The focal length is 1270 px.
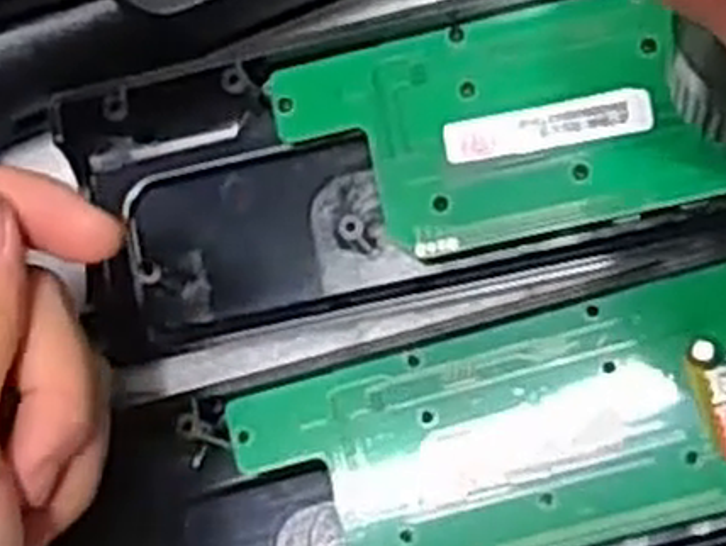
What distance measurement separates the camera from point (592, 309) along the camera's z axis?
0.30m

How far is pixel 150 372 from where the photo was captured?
32.2cm

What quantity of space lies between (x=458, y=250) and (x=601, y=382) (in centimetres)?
4.7

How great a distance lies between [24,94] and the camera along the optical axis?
0.32 m

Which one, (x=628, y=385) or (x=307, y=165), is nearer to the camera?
(x=628, y=385)

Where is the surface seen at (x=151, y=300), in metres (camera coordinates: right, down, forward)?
(-0.053, 0.007, 0.323)

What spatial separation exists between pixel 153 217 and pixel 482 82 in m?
0.09

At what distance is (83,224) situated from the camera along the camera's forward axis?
0.26 metres

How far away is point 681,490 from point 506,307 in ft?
0.20

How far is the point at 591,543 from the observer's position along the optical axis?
0.948 feet

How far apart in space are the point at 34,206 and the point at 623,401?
5.38 inches

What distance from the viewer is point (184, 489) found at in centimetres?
31.3

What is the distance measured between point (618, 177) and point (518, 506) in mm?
81

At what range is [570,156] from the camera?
1.006 ft

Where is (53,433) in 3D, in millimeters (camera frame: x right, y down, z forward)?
(-63, 33, 257)

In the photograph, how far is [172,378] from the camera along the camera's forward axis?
32.0cm

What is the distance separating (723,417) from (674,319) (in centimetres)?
2.6

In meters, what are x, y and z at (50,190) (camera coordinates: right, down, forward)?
(-0.063, -0.016, 0.259)

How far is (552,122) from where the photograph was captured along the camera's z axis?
0.31 metres

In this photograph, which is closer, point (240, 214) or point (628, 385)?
point (628, 385)
